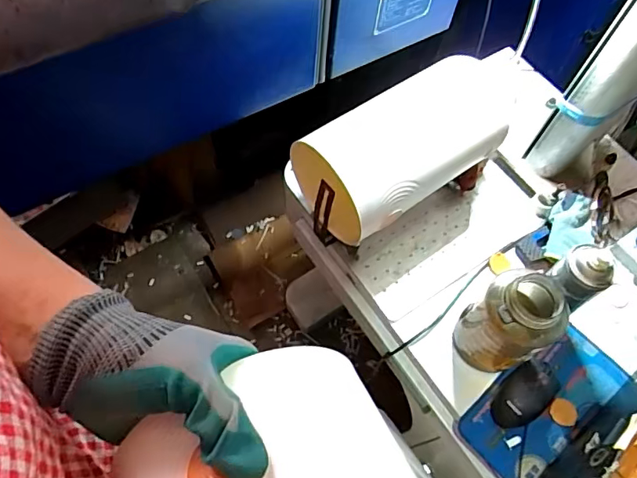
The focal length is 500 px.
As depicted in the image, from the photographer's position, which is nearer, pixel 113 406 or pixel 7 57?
pixel 113 406

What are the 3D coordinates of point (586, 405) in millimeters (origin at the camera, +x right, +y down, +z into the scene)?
(395, 245, 731)

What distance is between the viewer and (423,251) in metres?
0.824

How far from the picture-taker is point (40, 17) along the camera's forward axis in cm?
49.5

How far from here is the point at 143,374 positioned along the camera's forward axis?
23.4 cm

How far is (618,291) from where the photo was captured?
0.820 m

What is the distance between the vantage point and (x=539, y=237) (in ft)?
2.735

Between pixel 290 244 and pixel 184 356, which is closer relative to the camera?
pixel 184 356

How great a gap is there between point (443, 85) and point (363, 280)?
0.318m

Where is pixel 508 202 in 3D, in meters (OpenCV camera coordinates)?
(0.337, -0.065, 0.878)

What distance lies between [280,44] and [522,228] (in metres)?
0.504

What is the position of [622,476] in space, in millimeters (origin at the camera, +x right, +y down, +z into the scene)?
(344, 269, 560)

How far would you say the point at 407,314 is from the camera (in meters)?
0.777

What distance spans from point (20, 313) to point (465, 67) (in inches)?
25.57

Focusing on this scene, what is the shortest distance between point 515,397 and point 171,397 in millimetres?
592

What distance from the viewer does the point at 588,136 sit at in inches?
31.09

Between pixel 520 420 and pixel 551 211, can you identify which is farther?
pixel 551 211

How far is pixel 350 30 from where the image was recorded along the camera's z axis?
29.67 inches

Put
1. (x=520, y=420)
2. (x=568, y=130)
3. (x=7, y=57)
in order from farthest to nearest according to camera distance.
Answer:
(x=568, y=130) → (x=520, y=420) → (x=7, y=57)

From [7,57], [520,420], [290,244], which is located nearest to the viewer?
[7,57]

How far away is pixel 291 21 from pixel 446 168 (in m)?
0.308

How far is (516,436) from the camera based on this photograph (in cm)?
70.6

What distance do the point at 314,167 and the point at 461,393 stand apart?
1.294ft
